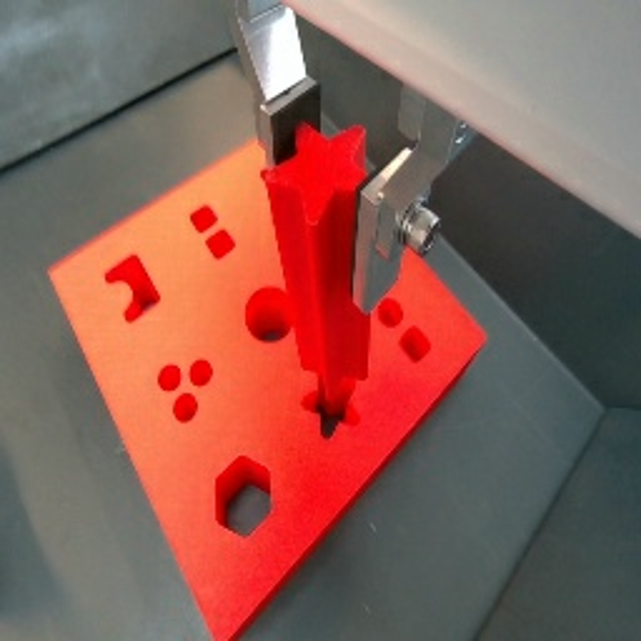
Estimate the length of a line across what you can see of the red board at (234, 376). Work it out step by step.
True size ≈ 24.0 cm
Edge pixels: (87, 246), (362, 488)
Size in the image = sqrt((362 - 87)^2 + (488 - 246)^2) = 366 px
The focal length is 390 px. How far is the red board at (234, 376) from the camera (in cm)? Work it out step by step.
Depth = focal length * true size / size in the image = 390 * 24.0 / 366 = 25.6 cm
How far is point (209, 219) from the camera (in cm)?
32.3
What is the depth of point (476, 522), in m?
0.282
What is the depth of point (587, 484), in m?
0.283
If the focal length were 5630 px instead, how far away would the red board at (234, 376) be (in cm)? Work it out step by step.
Depth = focal length * true size / size in the image = 5630 * 24.0 / 366 = 369.2 cm
